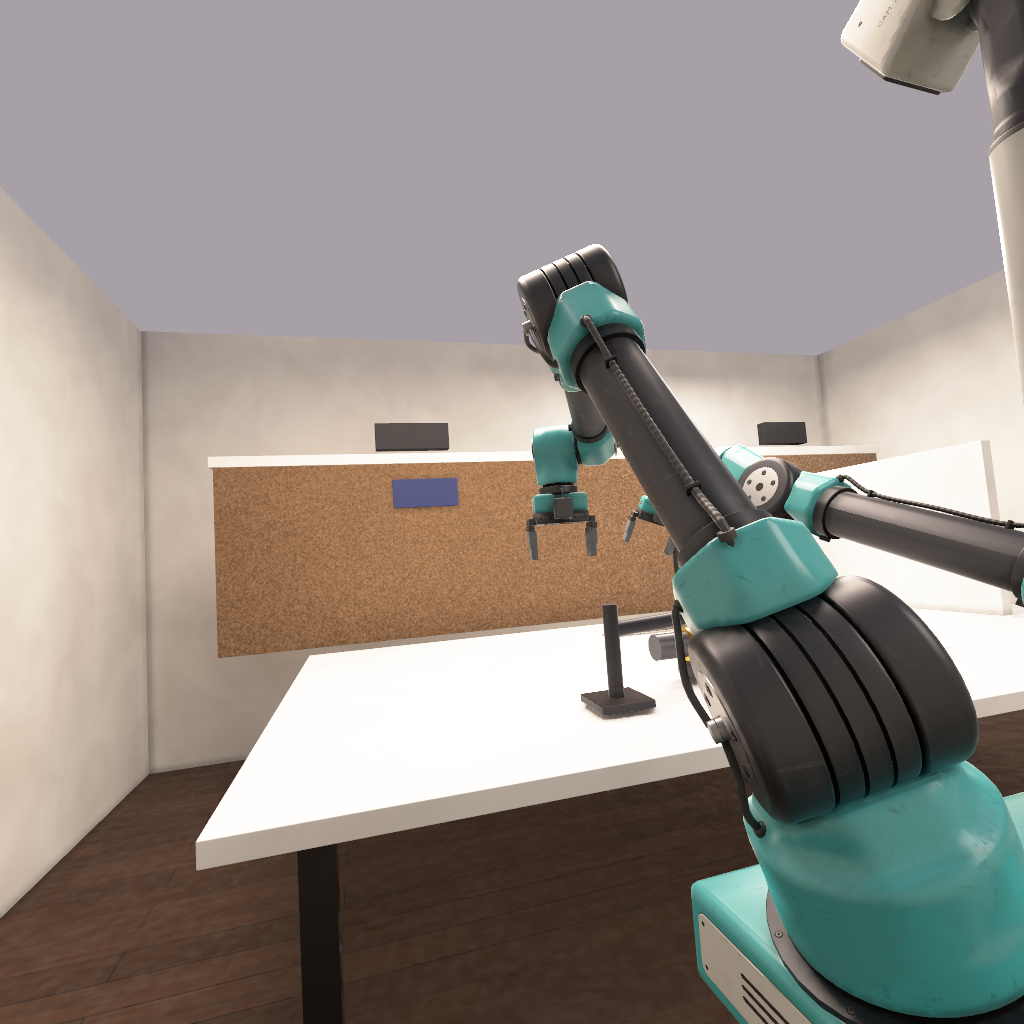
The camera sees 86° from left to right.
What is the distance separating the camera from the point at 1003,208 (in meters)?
0.411

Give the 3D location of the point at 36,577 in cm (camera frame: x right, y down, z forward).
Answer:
(-186.6, 25.7, 213.7)

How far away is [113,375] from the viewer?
2893 millimetres

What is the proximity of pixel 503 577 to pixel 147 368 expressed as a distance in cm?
252.0

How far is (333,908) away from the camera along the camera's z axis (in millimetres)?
898

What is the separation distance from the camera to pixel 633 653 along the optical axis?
1.891m

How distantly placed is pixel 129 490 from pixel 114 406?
0.461 meters

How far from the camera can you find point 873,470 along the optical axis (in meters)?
2.655

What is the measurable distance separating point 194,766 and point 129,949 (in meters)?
1.671

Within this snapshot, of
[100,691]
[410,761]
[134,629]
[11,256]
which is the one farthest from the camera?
[134,629]

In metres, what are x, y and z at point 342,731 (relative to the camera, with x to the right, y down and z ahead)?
(-0.384, 0.497, 1.232)

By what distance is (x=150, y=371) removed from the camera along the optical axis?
129.40 inches

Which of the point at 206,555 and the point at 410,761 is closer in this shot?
the point at 410,761

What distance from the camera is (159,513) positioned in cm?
323.2

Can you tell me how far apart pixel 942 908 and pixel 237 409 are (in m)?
3.756

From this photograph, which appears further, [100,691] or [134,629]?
[134,629]

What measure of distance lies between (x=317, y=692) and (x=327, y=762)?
628 millimetres

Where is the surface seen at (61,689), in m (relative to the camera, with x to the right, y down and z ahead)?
(-1.880, 0.741, 2.272)

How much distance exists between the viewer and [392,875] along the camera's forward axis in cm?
194.1

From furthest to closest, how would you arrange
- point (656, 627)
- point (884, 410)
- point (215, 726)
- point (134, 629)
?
point (884, 410), point (215, 726), point (134, 629), point (656, 627)

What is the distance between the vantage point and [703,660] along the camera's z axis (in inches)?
14.00

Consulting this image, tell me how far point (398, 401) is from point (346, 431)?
398mm

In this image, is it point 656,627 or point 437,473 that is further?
point 437,473
